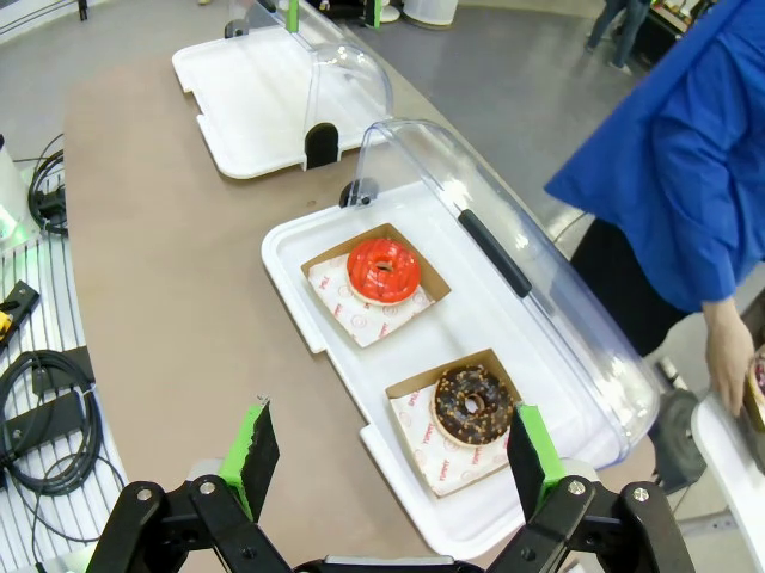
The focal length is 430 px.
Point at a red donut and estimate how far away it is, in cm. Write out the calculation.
Pixel: (384, 269)
Edge pixels: (348, 271), (420, 271)
Size in the image = 420 − 348 = 72 px
Real size ≈ 8.8 cm
Depth = focal length × real size ÷ size in the image = 430 × 8.8 ÷ 72 = 52.6 cm
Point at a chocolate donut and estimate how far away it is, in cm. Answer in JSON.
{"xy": [471, 405], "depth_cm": 46.0}
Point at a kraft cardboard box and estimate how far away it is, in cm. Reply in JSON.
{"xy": [450, 466], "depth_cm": 43.6}
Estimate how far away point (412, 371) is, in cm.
49.8
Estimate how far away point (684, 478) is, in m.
1.001
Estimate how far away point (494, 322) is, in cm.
55.1
